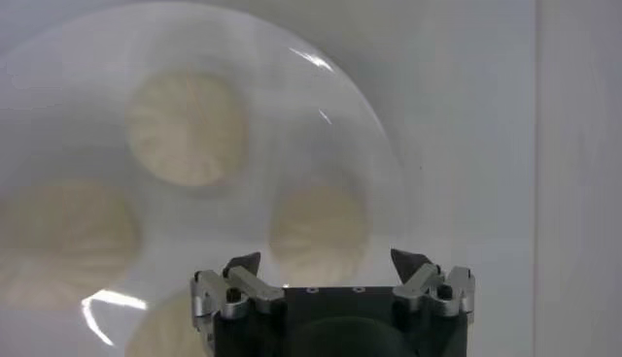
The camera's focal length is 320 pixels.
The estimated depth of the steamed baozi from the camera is 234 mm.
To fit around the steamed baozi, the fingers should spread 84 mm.
